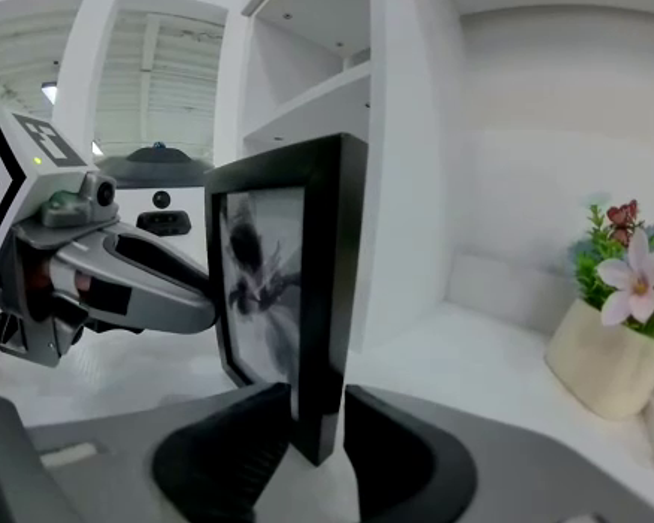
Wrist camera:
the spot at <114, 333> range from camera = 18.9 cm
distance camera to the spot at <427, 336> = 24.1 cm
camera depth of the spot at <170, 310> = 11.1 cm
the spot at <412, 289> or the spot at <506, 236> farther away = the spot at <506, 236>
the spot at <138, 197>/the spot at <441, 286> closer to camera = the spot at <441, 286>
